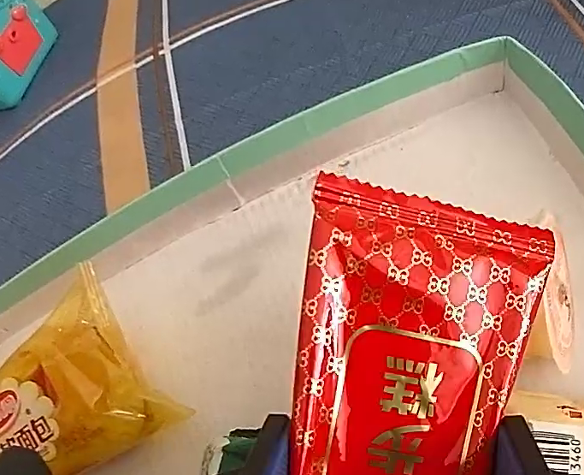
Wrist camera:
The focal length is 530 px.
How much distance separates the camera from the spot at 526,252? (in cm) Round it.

11cm

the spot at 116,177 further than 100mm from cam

yep

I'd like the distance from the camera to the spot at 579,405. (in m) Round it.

0.12m

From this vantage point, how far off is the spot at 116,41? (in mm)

293mm

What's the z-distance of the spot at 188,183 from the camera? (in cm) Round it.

20cm

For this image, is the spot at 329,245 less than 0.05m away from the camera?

nope

